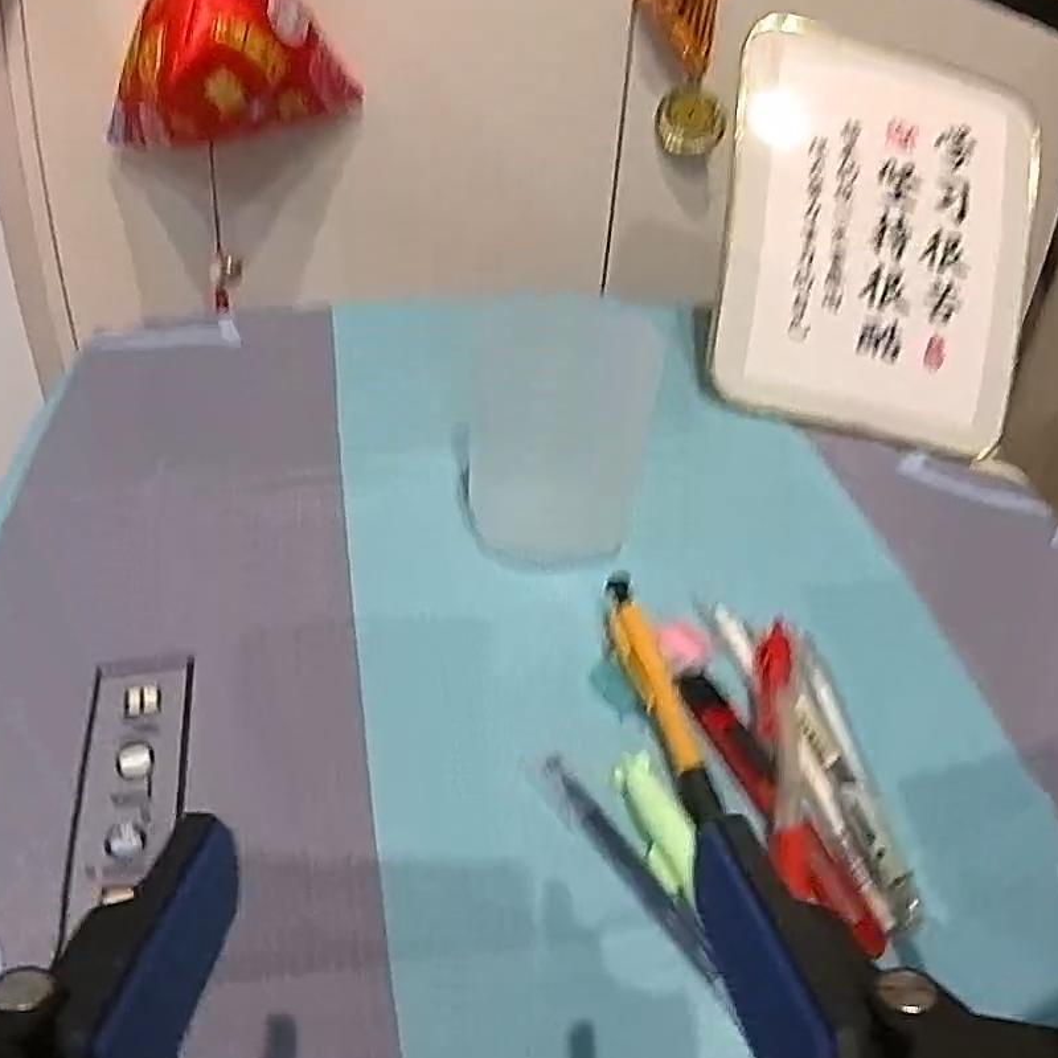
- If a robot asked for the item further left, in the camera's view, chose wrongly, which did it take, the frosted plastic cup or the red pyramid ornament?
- The frosted plastic cup.
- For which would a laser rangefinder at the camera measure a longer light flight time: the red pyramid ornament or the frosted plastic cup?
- The red pyramid ornament.
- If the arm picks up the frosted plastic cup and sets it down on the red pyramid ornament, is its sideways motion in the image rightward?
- No.
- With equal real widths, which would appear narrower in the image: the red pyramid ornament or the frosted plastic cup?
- The red pyramid ornament.
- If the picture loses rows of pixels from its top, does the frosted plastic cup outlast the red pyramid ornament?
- Yes.
